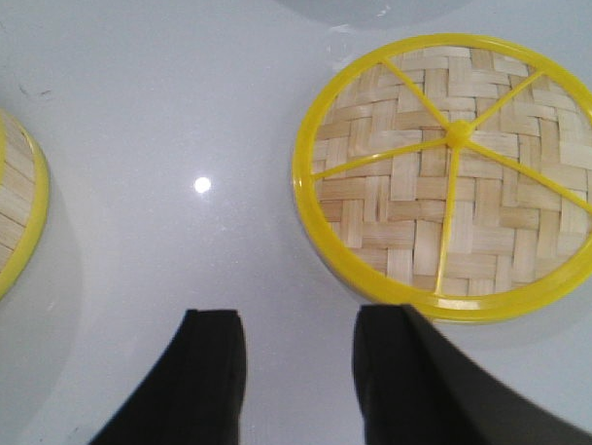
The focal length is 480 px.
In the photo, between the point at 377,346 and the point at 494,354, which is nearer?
the point at 377,346

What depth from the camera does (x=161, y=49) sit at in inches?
16.79

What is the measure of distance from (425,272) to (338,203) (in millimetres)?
71

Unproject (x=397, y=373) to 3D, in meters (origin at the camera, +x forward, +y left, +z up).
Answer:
(0.087, -0.018, -0.027)

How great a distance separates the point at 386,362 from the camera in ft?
0.293

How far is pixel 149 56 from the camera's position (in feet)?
1.393

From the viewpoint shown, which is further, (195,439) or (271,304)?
(271,304)

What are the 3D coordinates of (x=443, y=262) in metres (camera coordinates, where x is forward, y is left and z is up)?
(0.296, -0.091, -0.024)

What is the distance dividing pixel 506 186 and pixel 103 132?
311mm

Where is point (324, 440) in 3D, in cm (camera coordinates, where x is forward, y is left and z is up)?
(29.0, -1.7, -13.0)

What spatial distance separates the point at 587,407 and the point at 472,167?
15.4 centimetres

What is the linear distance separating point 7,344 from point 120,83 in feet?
0.741

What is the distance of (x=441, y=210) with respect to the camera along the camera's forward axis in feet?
0.989

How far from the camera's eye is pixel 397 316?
103 mm

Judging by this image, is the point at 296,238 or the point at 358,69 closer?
the point at 296,238

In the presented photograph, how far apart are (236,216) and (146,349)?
110 millimetres

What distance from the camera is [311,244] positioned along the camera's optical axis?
1.113ft

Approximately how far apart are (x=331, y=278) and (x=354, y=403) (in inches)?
3.14

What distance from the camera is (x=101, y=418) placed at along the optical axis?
1.011 ft

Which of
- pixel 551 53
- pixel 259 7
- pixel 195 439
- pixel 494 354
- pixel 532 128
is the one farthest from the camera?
pixel 259 7

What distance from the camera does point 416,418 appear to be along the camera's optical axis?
0.077 metres

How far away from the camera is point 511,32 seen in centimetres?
39.4

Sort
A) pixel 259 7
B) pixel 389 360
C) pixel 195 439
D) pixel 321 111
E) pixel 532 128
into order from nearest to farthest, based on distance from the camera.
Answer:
pixel 195 439 < pixel 389 360 < pixel 532 128 < pixel 321 111 < pixel 259 7
